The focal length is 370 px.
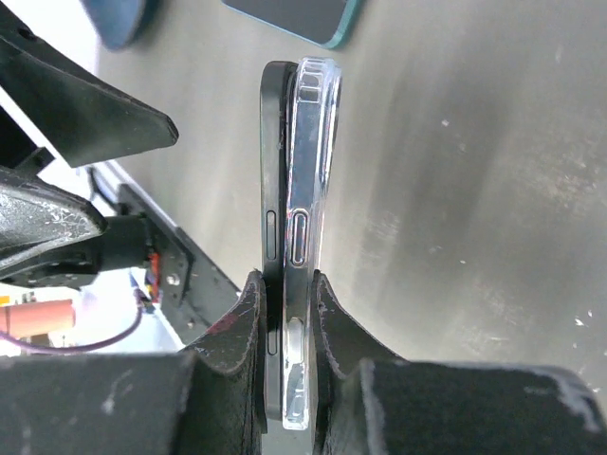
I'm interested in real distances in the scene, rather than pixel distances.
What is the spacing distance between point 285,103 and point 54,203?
0.281 feet

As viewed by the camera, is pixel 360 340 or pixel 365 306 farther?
pixel 365 306

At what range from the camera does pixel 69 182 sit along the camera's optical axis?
21.25 inches

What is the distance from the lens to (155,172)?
0.44 m

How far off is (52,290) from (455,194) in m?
0.82

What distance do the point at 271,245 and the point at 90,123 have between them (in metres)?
0.12

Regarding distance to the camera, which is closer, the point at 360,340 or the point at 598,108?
the point at 360,340

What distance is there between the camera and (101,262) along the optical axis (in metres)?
0.39

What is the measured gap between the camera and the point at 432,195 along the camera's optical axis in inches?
7.91

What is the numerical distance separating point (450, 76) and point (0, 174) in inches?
7.79

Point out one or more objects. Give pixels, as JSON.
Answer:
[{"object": "clear phone case", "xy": [314, 218]}]

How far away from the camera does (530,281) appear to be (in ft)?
0.56

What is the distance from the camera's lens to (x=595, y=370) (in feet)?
0.51

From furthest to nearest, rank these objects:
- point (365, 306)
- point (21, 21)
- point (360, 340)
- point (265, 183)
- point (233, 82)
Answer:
point (233, 82), point (365, 306), point (21, 21), point (265, 183), point (360, 340)

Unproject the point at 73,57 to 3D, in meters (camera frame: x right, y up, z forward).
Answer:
(-0.353, 0.266, 0.564)

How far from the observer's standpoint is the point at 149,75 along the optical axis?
427 millimetres

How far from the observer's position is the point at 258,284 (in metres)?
0.12

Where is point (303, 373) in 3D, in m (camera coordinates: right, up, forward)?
(0.000, -0.054, 0.141)
